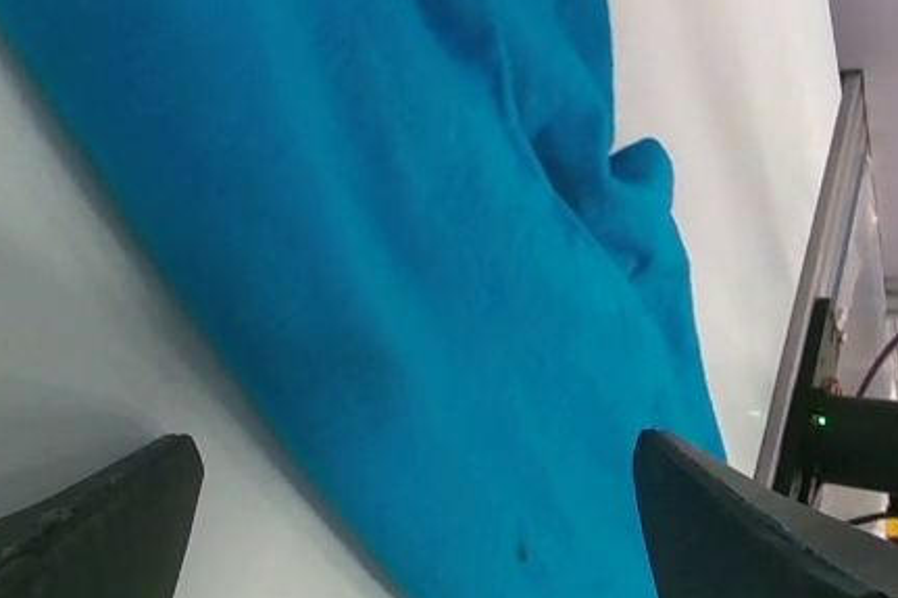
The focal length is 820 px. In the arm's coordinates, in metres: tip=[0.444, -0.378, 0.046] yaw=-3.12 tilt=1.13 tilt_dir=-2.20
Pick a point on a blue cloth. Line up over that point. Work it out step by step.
Blue cloth: at (328, 67)
Going straight down, the gripper lands at: (288, 436)
Error right in the image ≈ 0.005 m
Error up in the image ≈ 0.074 m
Image right, in the arm's axes = (cos(yaw), sin(yaw)) = (cos(-3.12), sin(-3.12)) = (-1.000, -0.022)
Image up, in the arm's axes = (-sin(yaw), cos(yaw)) = (0.022, -1.000)
Move = error right × image right + error up × image up = 0.005 × (-1.000, -0.022) + 0.074 × (0.022, -1.000) = (-0.003, -0.074) m
New position = tip + move = (0.444, -0.378) + (-0.003, -0.074) = (0.441, -0.452) m
Distance to move = √((-0.003)² + (-0.074)²) = 0.074 m
Lined up before the move (within 0.02 m)? 0.074 ≥ 0.02, so no
